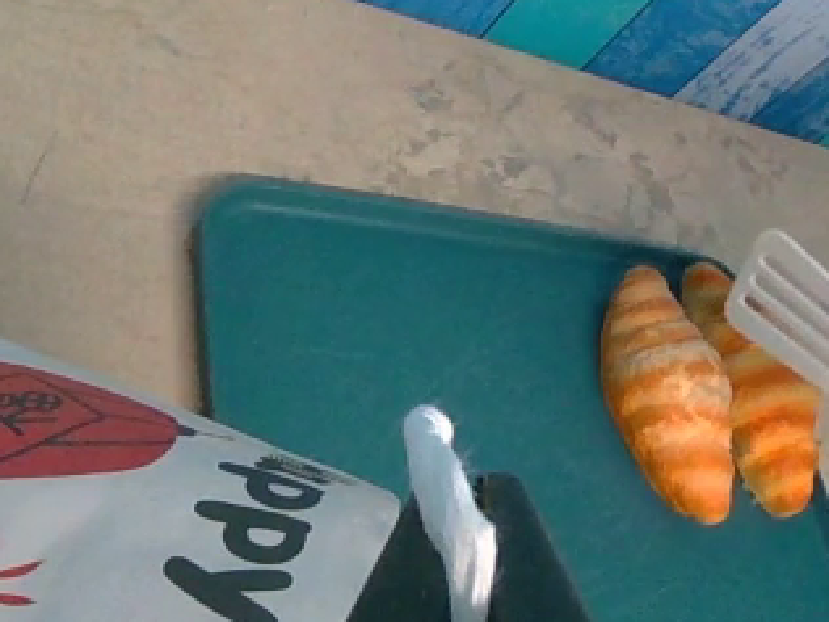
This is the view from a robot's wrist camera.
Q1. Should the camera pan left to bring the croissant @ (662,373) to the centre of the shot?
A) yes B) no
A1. B

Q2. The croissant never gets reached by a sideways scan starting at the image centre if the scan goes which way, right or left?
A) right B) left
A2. B

